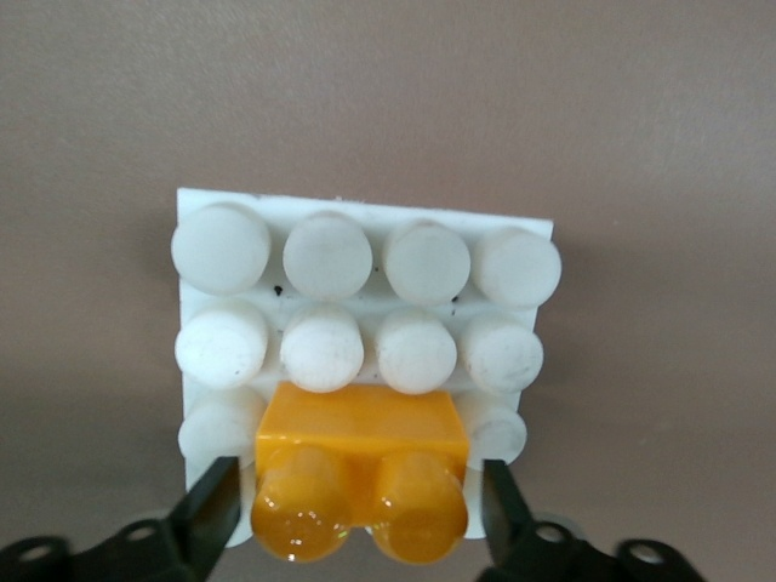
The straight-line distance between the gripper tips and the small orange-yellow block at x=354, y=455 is 3.5 cm.
